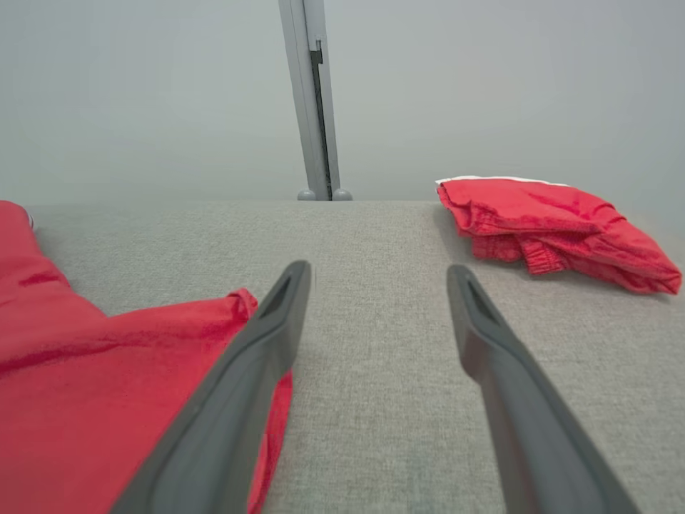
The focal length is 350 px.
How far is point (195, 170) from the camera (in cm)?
67.3
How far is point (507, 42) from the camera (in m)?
0.516
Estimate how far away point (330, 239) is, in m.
0.313
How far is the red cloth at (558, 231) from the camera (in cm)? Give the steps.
Actual size ≈ 14.6 cm
Opposite edges: (452, 213), (661, 249)
Apparent size = √((661 - 452)² + (249 - 213)²) = 212 px
Depth = focal length × actual size / apparent size = 350 × 14.6 / 212 = 24.1 cm
